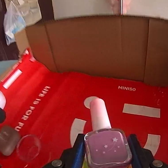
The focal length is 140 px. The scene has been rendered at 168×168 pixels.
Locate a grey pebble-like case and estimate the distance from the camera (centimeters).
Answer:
[7, 141], 18.4 centimeters

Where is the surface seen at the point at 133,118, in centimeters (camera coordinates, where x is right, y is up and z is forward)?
(7.9, -5.5, 20.5)

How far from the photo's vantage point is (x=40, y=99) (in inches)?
10.91

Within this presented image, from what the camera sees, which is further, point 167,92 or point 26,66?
point 26,66

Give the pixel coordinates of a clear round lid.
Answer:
(28, 146)

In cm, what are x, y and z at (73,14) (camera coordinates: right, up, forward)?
(-12.5, 65.3, 117.7)

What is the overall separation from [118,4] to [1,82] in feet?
2.963

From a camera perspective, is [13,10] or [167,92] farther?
[13,10]

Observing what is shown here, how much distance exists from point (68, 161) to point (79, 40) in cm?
23.6

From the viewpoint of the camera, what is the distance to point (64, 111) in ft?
0.780

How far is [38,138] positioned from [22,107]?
9.8 centimetres

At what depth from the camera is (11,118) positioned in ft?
0.806

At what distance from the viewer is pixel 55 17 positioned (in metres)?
1.279

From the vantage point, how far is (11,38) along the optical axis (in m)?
0.831

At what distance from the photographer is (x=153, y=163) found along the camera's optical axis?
2.53 inches

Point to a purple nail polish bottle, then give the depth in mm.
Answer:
(108,150), 91 mm

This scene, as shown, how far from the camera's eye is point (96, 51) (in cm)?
27.0

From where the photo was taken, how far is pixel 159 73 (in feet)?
0.766

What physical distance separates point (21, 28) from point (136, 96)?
92.7cm
